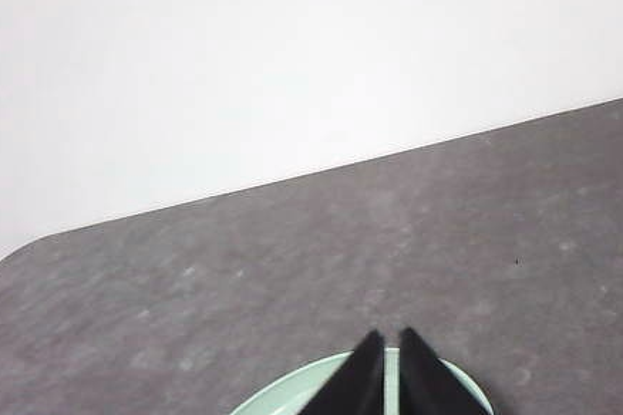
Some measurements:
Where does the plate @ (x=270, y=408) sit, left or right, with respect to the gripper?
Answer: I'm going with left.
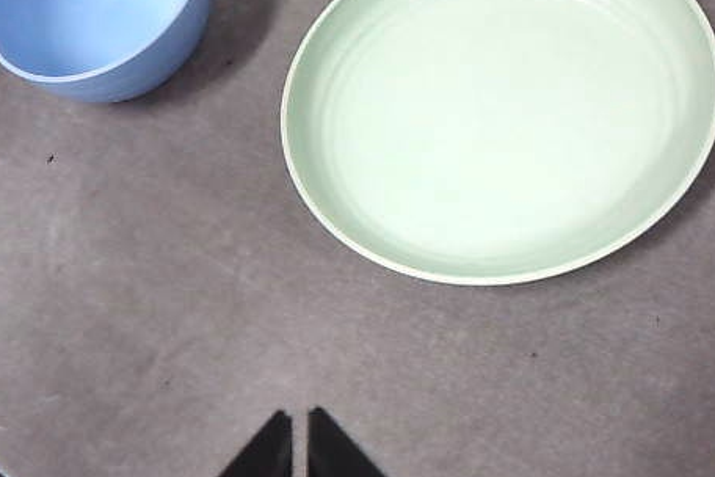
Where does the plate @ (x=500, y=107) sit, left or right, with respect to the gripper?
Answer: I'm going with right.
